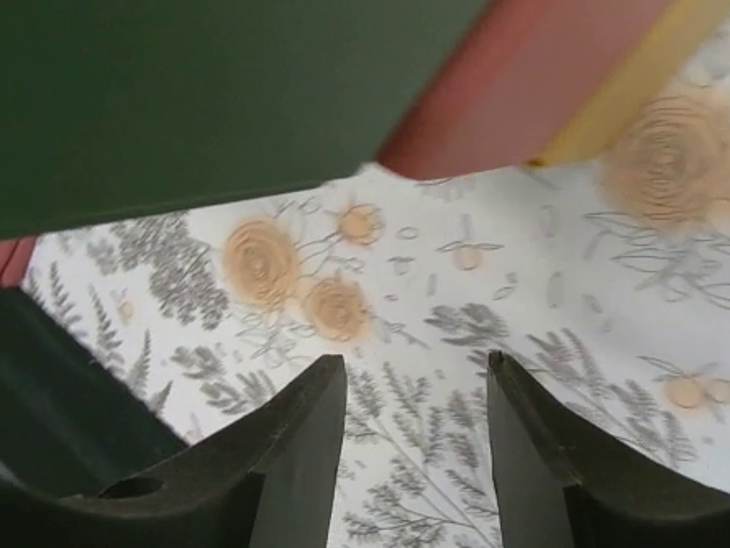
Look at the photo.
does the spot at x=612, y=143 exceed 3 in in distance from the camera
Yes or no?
Yes

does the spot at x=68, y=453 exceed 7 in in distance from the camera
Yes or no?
Yes

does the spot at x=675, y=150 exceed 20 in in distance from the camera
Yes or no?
No

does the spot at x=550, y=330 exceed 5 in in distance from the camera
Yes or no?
Yes

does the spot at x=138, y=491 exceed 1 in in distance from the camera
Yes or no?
Yes

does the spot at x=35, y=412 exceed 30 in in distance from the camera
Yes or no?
No

